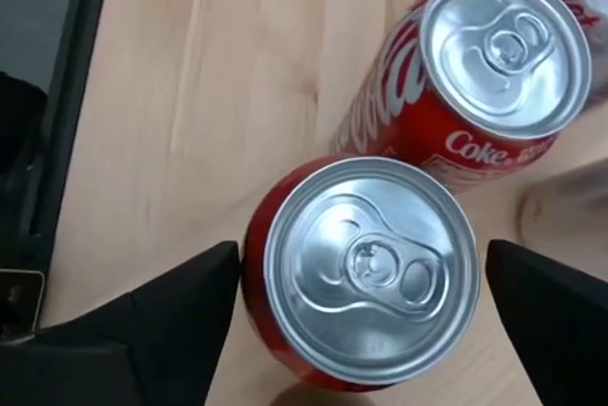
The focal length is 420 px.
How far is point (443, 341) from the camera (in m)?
0.093
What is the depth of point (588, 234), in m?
0.191
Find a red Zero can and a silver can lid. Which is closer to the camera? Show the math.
Red Zero can: pixel (473, 91), depth ≈ 11.5 cm
Silver can lid: pixel (373, 271), depth ≈ 9.4 cm
Comparison: 9.4 < 11.5
Answer: silver can lid
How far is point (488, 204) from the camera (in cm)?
24.0
